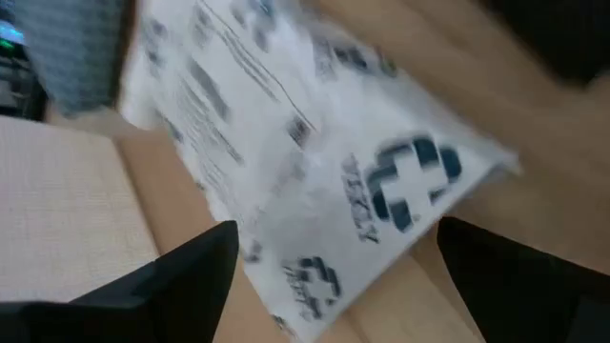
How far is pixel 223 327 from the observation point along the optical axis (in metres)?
0.20

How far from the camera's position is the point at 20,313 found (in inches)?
1.39

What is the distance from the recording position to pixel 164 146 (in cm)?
24.7

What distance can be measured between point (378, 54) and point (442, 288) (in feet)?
0.32

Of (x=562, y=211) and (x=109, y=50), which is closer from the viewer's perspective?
(x=562, y=211)

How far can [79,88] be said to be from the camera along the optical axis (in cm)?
28.9

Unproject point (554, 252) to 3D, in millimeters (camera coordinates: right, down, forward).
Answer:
(78, 24, 96)

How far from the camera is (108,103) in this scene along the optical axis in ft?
1.03

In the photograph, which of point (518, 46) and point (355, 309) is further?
point (355, 309)

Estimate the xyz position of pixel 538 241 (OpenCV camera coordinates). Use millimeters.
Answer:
(74, 22, 98)

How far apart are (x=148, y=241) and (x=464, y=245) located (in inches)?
9.14

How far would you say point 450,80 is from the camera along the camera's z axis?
11.4 cm

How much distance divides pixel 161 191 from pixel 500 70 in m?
0.24

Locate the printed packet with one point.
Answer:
(315, 163)

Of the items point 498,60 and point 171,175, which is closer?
point 498,60

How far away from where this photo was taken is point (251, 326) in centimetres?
18.6

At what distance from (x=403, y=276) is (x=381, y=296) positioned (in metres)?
0.01

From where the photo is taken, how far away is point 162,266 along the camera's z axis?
0.07 metres
